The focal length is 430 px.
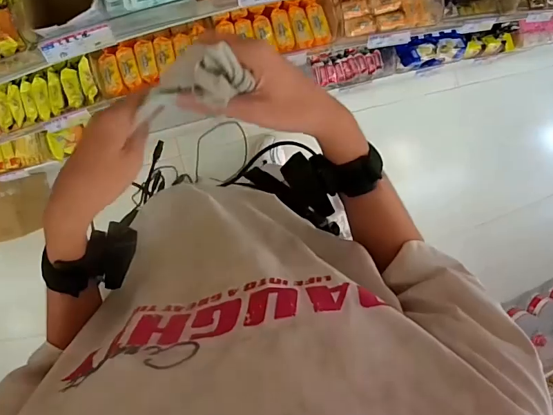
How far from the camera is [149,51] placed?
0.768 metres

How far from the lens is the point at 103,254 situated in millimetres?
374

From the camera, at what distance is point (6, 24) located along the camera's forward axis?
0.472 m

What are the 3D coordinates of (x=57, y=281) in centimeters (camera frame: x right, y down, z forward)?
(-19.6, 7.1, 34.5)

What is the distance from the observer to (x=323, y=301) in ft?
1.001

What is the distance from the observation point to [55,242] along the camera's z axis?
13.58 inches

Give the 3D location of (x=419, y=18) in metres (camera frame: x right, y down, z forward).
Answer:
(0.328, -0.401, 0.831)

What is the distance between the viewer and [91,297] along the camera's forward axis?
380 millimetres

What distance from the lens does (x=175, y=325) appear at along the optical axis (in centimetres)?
30.4

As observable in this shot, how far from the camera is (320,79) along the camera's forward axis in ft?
3.658

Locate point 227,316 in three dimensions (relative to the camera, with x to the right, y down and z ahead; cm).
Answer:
(-3.4, 8.0, 30.5)

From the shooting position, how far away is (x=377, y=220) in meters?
0.414
